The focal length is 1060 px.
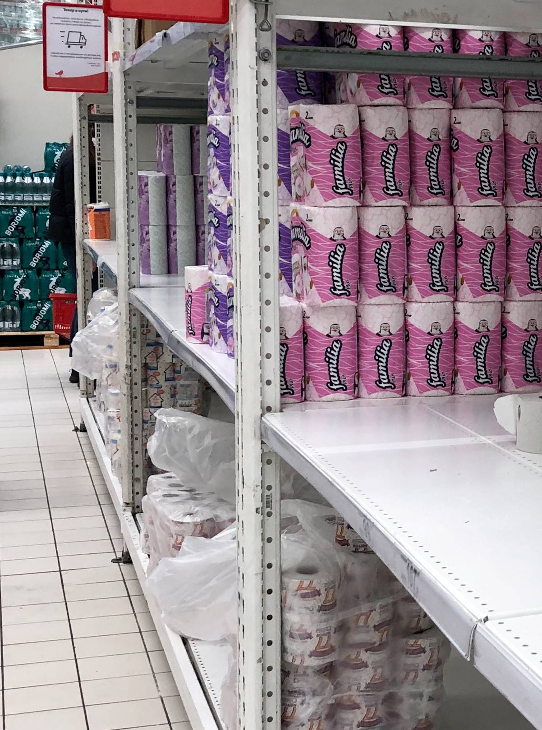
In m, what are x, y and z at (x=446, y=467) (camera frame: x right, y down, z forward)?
(0.28, 0.16, 1.70)

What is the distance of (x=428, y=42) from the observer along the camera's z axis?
83.9 inches

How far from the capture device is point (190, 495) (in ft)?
10.4

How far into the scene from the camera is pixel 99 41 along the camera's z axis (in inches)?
190

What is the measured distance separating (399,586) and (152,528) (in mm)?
1215

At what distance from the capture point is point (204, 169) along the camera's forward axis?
381 centimetres

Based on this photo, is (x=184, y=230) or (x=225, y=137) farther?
(x=184, y=230)

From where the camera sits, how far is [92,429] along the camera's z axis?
556cm

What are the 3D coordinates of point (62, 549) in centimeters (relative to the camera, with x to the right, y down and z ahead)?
(-85, 75, 426)

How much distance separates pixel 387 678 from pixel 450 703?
1.37ft

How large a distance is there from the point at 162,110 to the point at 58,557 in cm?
185

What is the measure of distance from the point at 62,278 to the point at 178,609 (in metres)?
6.98

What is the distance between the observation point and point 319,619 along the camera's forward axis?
6.88 ft

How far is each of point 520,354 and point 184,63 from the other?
1823 millimetres

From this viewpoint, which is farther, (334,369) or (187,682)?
(187,682)

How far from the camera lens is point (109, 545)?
4290 millimetres

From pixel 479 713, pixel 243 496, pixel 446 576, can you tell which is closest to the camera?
pixel 446 576

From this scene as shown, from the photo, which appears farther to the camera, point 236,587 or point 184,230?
point 184,230

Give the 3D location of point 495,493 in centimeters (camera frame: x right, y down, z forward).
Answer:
(33, 19, 157)

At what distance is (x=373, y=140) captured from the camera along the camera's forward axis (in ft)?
6.90

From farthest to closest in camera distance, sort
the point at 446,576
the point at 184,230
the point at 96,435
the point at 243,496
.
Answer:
the point at 96,435, the point at 184,230, the point at 243,496, the point at 446,576

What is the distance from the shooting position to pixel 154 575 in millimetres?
2736

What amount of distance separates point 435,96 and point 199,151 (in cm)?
178
